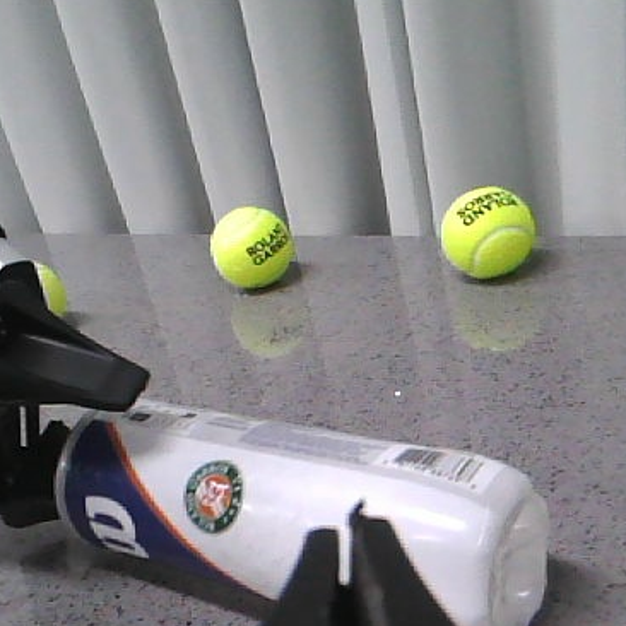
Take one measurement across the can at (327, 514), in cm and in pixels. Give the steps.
Physical size ≈ 21.1 cm
Edge pixels: (67, 443), (547, 575)
Size in the image = √((547 - 67)² + (575 - 443)²) = 498 px
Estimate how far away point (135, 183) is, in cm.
91.7
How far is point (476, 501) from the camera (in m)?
0.287
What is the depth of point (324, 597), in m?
0.091
